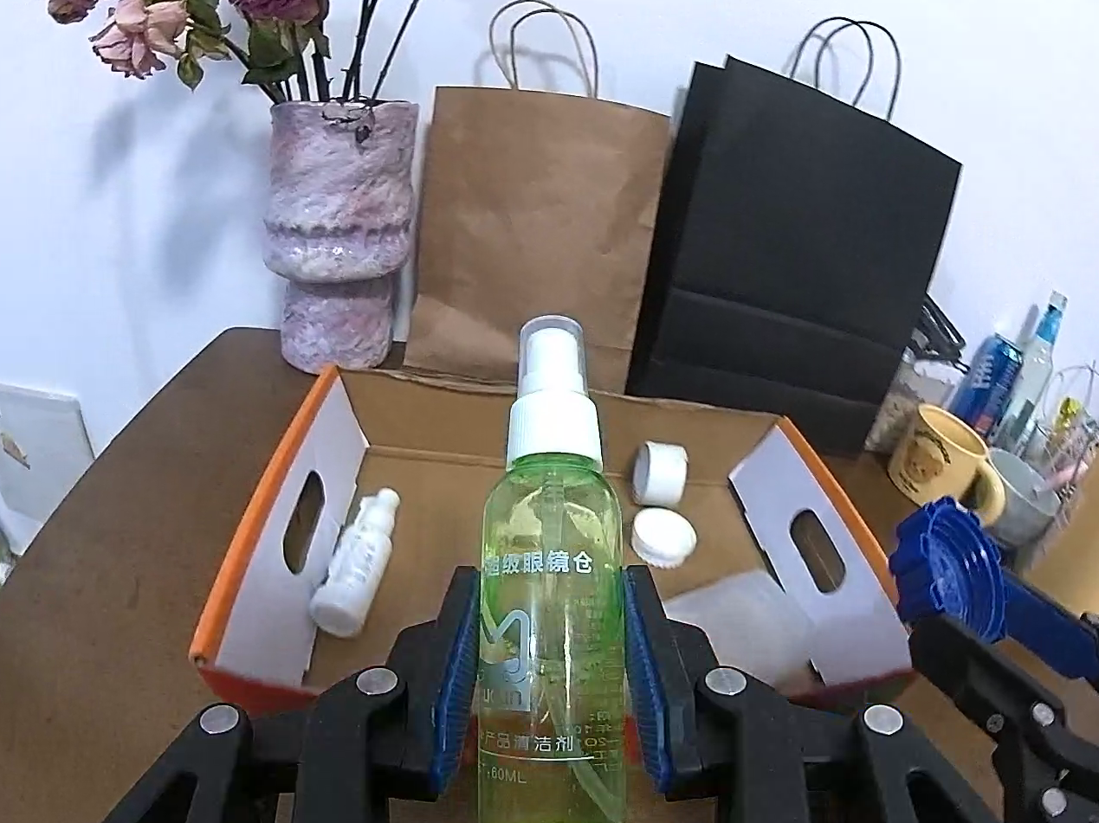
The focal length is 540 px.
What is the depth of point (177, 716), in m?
0.179
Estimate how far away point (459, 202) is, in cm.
42.2
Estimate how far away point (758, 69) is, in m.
0.311
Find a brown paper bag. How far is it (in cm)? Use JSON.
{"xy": [541, 187], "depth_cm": 40.7}
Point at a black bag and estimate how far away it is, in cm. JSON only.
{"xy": [801, 222], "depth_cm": 37.4}
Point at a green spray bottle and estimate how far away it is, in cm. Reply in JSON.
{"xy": [551, 671], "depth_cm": 9.4}
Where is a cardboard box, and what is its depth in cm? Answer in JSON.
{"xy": [421, 437], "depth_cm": 36.3}
